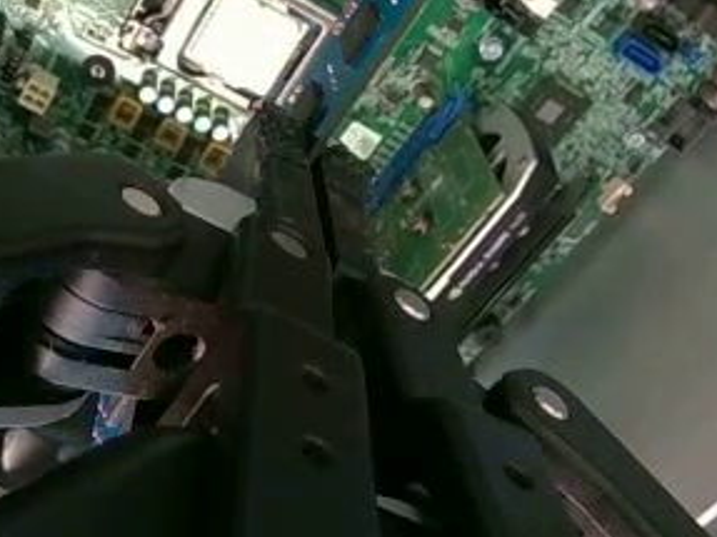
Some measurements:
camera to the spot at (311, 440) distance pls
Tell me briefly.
Estimated at 8.6 centimetres.
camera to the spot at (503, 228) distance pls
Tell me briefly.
Estimated at 30.7 centimetres.
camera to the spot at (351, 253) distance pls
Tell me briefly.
Estimated at 14.1 centimetres.
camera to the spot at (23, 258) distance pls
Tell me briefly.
Estimated at 9.5 centimetres.
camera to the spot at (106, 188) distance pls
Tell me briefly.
Estimated at 11.3 centimetres.
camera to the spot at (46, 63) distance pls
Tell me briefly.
Estimated at 33.3 centimetres.
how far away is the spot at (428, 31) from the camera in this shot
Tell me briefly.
Around 34.3 centimetres.
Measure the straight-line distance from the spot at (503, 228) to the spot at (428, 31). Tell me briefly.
Straight line: 8.0 centimetres.
